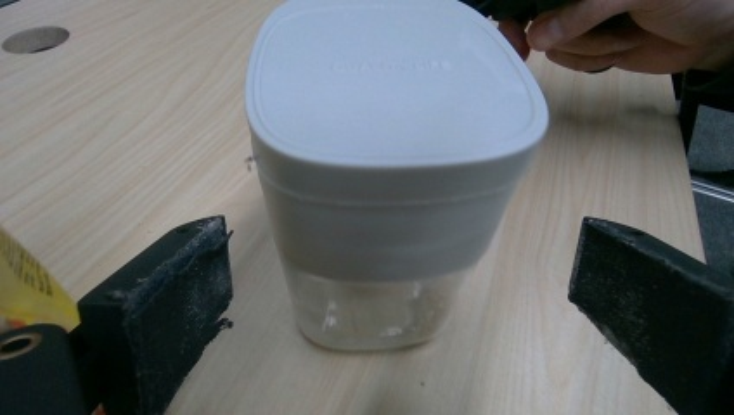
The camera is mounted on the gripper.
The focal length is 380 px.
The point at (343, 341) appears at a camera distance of 15.9cm.
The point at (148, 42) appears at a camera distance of 32.8cm.
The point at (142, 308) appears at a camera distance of 6.0cm.
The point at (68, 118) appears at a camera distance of 25.8cm.
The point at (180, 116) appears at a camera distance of 26.3cm.
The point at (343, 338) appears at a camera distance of 15.8cm.
